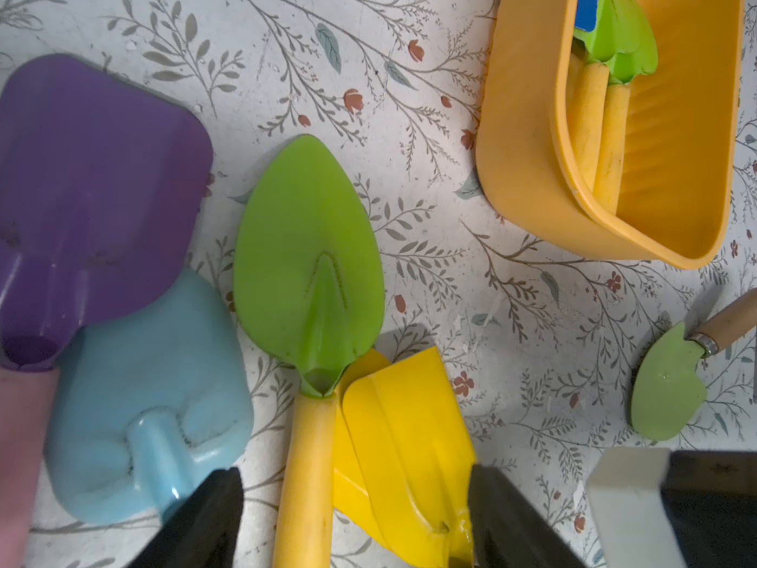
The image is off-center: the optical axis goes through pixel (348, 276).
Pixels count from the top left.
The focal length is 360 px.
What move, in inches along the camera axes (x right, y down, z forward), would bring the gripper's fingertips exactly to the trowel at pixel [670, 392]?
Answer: (10.2, 1.3, 7.8)
